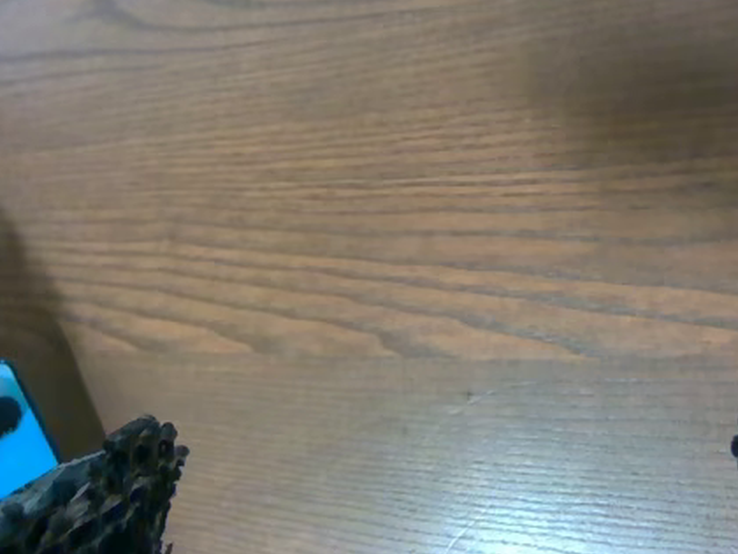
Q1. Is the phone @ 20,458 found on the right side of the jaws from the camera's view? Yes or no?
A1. No.

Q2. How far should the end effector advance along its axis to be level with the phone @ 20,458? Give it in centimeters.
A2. Roughly 16.9 cm.

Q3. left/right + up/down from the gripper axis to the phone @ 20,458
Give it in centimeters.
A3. 23.8 cm left, 17.5 cm down.

